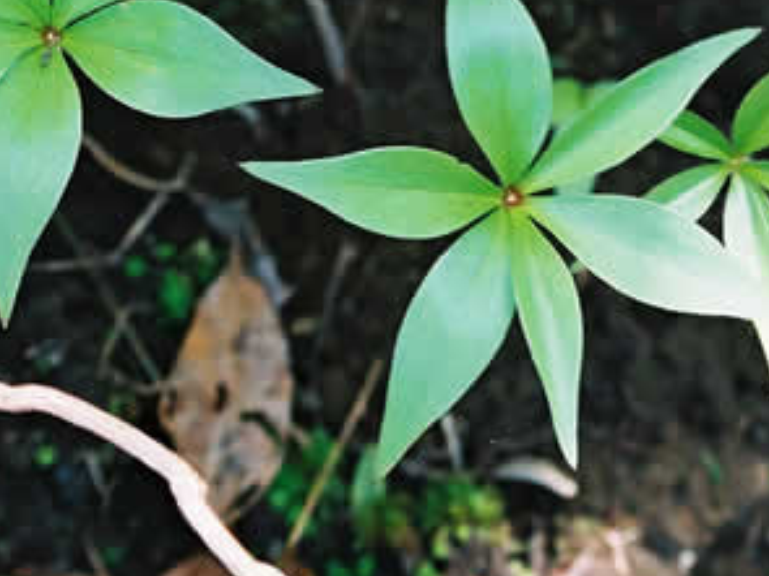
Prompt: Looking at this photo, what's the depth of the thin stick at (334, 454)?
Response: 0.427 metres

Prompt: For a two-finger grasp, how wide is the thin stick at (334, 454)?
Response: 0.003 metres

Prompt: Confirm or deny: the brown dead leaf at (230, 392) is wider than 0.05 metres. Reply YES or NO.
Response: NO

